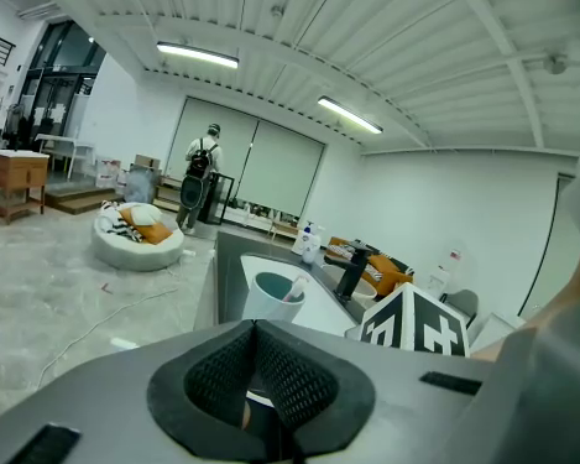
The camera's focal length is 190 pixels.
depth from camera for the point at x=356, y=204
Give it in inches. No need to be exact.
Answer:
188 inches
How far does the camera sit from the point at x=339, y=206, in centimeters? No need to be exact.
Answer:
505 centimeters
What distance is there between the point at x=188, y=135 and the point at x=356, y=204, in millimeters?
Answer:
4389 millimeters
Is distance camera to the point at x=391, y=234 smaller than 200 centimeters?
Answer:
no
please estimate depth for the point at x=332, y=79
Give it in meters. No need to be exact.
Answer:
2.16 meters
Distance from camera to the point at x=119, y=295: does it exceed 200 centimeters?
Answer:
no
